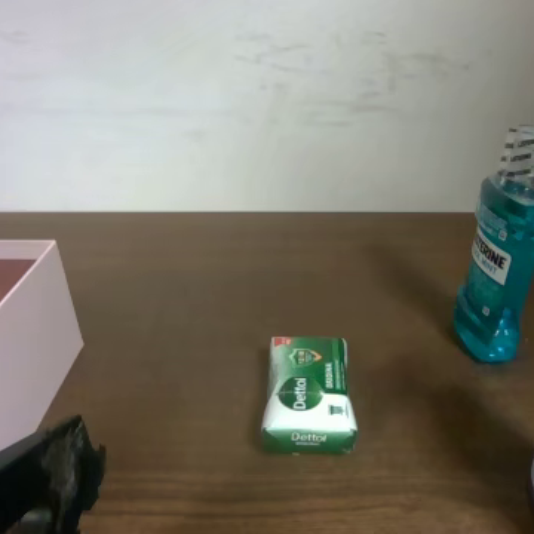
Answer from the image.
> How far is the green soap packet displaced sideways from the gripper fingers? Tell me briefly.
Roughly 0.009 meters left.
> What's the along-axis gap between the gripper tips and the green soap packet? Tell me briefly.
About 0.148 meters along the axis.
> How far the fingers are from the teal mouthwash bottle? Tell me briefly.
My estimate: 0.277 meters.
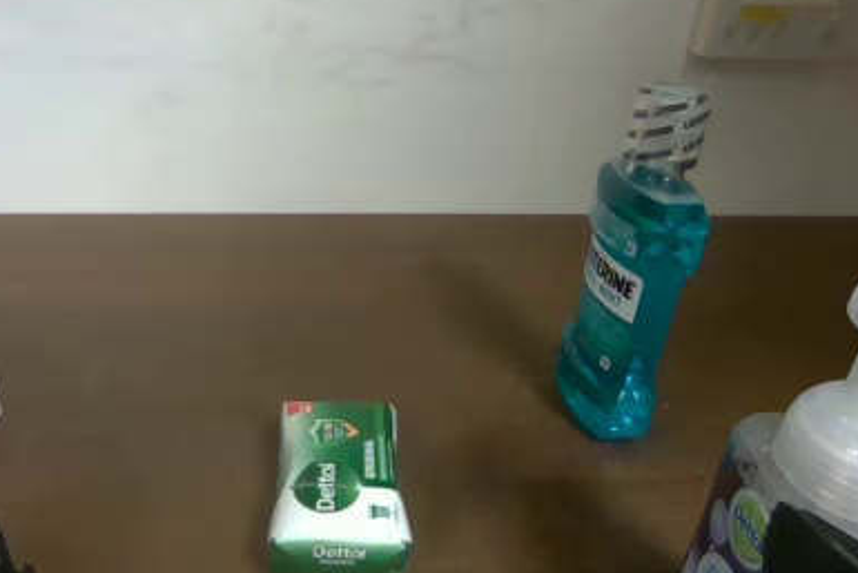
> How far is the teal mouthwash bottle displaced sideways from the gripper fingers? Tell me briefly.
Roughly 0.130 meters right.
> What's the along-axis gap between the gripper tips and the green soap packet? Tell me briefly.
About 0.147 meters along the axis.
